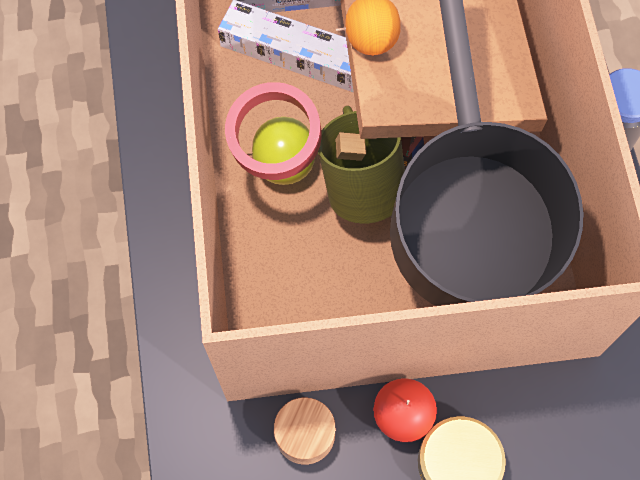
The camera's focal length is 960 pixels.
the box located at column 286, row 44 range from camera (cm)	112.8
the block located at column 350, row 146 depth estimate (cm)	100.7
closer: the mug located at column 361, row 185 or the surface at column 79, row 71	mug located at column 361, row 185
